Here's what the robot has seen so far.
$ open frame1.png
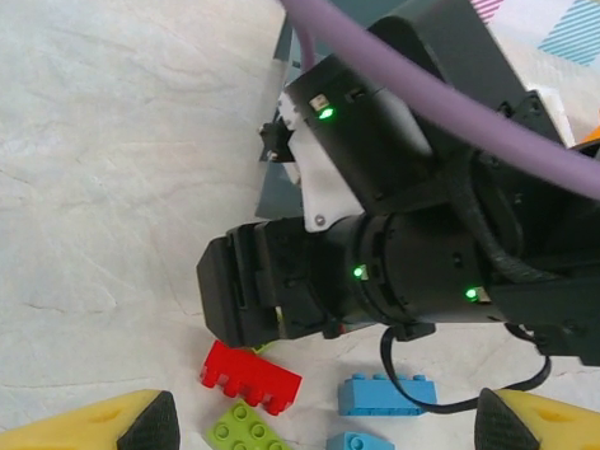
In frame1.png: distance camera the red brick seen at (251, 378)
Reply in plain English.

It's roughly 0.327 metres from the lens.

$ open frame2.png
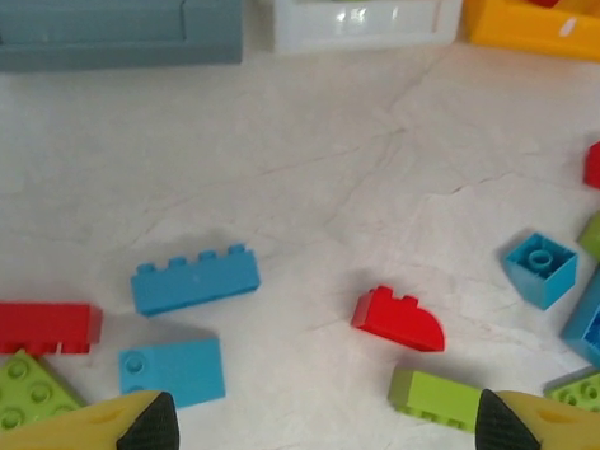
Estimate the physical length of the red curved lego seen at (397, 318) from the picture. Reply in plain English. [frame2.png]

Roughly 0.051 metres at its longest.

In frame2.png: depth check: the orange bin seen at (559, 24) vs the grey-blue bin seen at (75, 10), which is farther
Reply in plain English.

The orange bin is farther.

